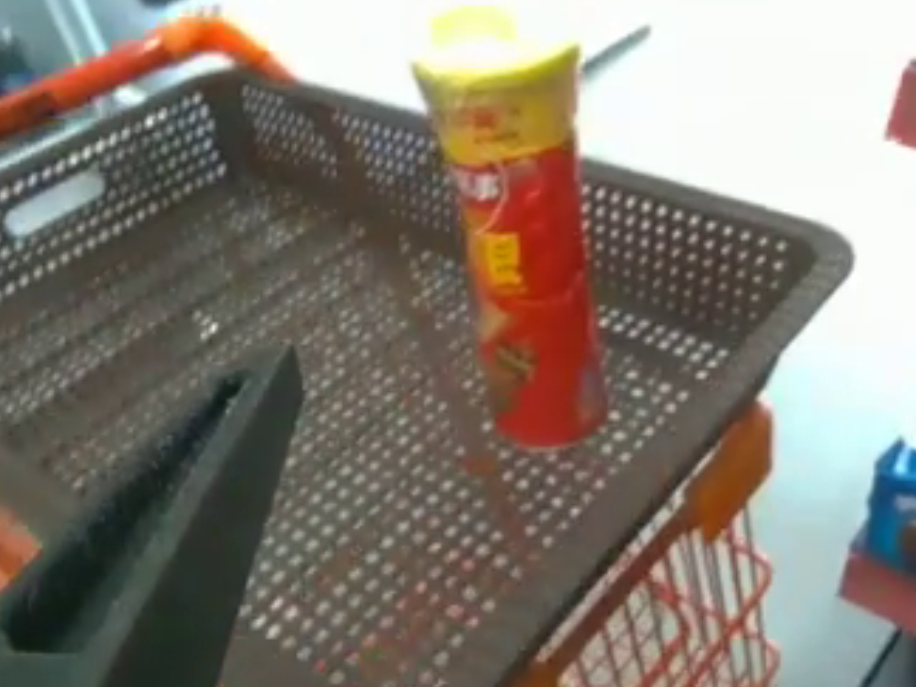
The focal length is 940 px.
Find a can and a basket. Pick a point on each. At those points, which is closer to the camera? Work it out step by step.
Can: pixel (493, 74), depth ≈ 34.3 cm
Basket: pixel (261, 241), depth ≈ 62.7 cm
Compare the depths: 34.3 < 62.7
Answer: can
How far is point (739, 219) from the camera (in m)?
0.499
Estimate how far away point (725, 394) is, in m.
0.443
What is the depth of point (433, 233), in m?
0.605
